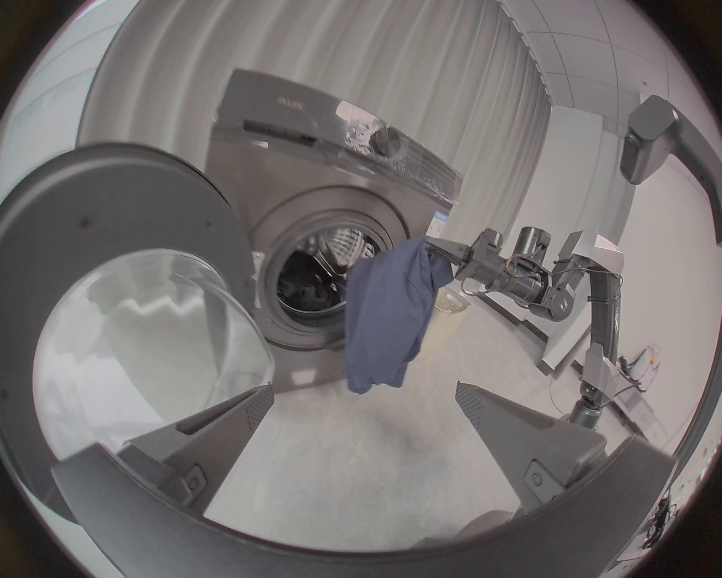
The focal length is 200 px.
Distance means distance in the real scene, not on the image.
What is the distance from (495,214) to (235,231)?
2183mm

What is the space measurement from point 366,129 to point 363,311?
1.117ft

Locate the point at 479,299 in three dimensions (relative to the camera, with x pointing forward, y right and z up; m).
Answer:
(2.444, 1.633, -0.140)

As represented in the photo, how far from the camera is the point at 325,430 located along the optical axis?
57.1 centimetres

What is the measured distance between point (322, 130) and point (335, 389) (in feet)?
2.678

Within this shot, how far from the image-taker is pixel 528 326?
1.961m

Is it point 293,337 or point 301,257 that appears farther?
point 301,257

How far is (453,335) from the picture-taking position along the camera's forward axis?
1396 millimetres

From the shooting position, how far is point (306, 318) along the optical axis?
56.7 cm

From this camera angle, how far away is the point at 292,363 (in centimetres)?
56.4

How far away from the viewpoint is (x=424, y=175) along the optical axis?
0.408 meters

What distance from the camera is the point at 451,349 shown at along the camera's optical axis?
1226 mm

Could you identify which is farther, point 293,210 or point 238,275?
point 293,210

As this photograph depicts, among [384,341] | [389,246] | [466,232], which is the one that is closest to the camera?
[384,341]

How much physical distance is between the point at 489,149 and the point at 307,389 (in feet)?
6.443

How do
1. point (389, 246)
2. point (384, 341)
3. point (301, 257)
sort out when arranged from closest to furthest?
point (384, 341) → point (389, 246) → point (301, 257)

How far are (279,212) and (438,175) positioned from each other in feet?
1.269

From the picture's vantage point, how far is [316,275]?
0.727 m

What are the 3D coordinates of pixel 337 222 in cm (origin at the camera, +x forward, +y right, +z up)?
(39.1, -4.8, 13.9)

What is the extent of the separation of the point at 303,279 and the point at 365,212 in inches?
14.64

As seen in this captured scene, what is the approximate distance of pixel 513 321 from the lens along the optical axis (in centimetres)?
202.6

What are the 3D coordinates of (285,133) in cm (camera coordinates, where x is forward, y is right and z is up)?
(24.8, -12.1, 25.0)

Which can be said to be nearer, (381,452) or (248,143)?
(248,143)
